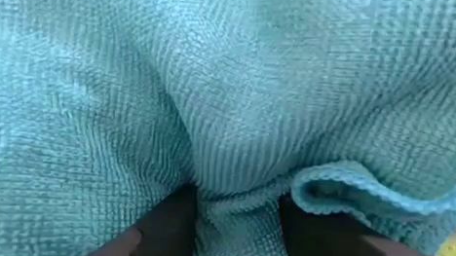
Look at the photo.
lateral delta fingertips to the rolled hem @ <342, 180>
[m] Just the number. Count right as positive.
0.020

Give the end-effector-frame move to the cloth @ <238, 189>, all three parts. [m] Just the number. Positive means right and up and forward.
-0.003, 0.011, -0.015

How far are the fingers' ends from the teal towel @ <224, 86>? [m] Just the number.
0.045

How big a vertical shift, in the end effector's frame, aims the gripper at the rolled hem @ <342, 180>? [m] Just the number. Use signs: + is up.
0.021

